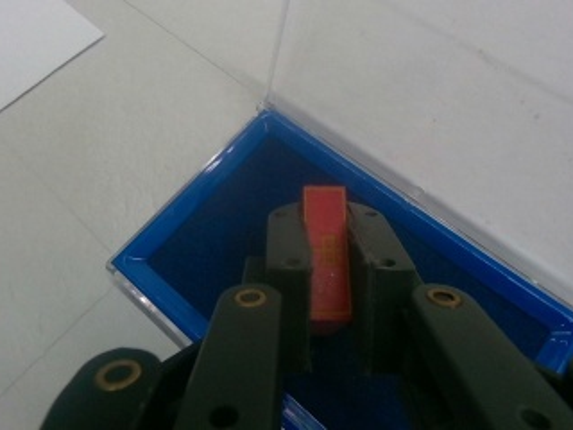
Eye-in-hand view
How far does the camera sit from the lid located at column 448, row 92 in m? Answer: about 0.173 m
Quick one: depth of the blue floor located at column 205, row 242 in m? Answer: about 0.134 m
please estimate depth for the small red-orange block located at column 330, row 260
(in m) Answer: about 0.093 m
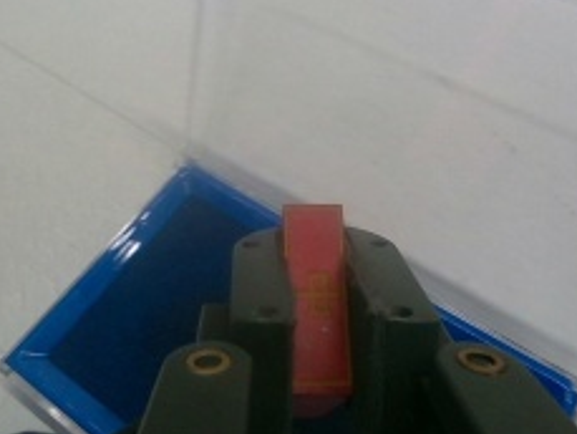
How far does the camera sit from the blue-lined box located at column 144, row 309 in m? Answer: about 0.155 m
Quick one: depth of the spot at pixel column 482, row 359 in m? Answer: about 0.073 m
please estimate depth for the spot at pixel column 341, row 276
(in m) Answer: about 0.097 m
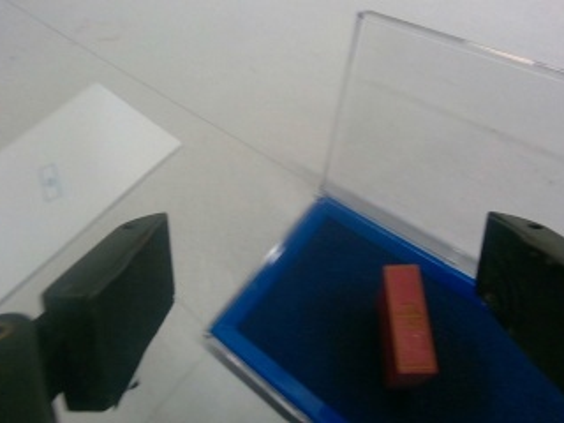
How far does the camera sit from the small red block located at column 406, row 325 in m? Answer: about 0.122 m
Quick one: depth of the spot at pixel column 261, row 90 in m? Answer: about 0.256 m
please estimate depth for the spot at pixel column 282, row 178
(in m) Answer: about 0.216 m
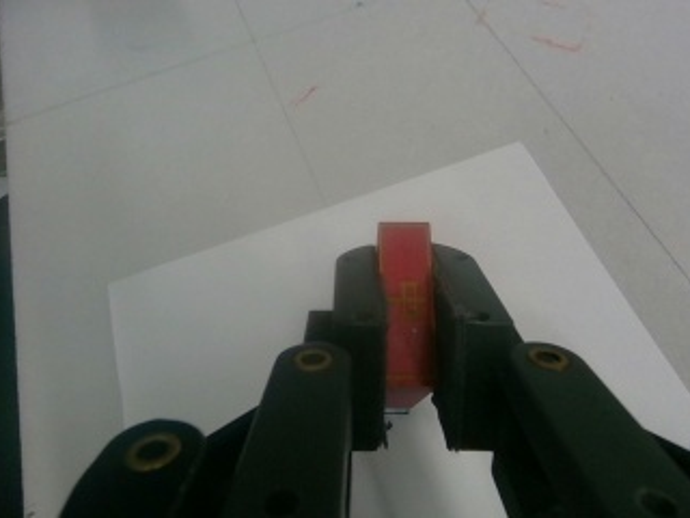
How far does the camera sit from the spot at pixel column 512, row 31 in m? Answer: about 0.189 m
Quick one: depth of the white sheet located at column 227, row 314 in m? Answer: about 0.147 m
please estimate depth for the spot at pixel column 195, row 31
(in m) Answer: about 0.206 m
